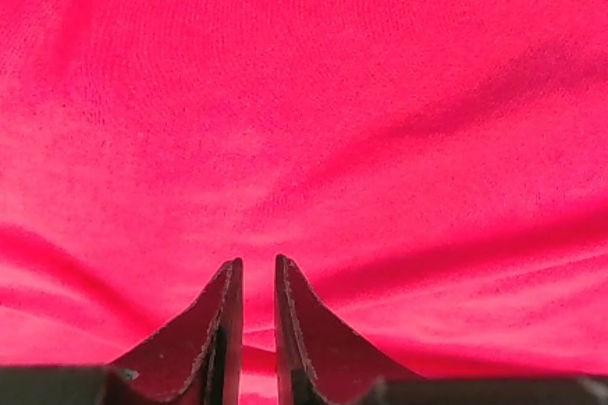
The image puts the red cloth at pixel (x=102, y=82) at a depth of 17cm.
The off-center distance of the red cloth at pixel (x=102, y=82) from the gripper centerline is 5cm to the left.
